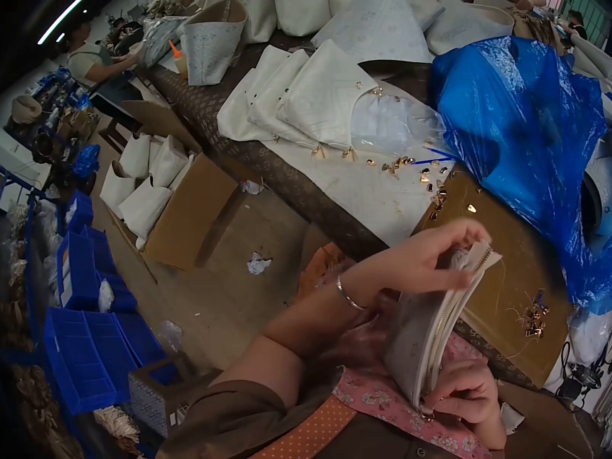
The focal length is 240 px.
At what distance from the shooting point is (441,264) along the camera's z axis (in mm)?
214

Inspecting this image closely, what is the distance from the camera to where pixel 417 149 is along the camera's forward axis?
417 mm

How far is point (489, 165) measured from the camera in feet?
1.067

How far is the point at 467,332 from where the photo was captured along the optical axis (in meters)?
0.322

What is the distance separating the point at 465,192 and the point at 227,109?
53.3 centimetres

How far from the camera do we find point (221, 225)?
52.06 inches

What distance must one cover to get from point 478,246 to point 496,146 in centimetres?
30.6

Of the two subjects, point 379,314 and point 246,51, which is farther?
point 246,51

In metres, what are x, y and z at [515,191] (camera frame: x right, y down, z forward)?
(0.378, -0.073, 0.296)

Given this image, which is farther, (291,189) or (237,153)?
(237,153)

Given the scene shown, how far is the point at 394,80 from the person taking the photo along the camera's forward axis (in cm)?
49.6

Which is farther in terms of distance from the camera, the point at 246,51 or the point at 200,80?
the point at 246,51

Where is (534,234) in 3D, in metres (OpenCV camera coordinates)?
(0.466, 0.008, 0.311)

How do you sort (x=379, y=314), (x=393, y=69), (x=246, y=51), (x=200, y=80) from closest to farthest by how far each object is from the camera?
(x=379, y=314) < (x=393, y=69) < (x=200, y=80) < (x=246, y=51)

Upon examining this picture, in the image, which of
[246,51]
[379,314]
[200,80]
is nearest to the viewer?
[379,314]

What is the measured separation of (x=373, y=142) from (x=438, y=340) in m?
0.364

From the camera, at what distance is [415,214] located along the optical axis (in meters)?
0.386

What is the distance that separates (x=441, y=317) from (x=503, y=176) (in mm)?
304

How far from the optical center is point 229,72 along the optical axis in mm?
625

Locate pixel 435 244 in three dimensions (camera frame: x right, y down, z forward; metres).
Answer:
(0.129, 0.015, 0.211)

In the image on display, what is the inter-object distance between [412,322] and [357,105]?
1.373 feet

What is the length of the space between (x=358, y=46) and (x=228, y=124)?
0.337 m

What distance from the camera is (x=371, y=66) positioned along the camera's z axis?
1.690 ft
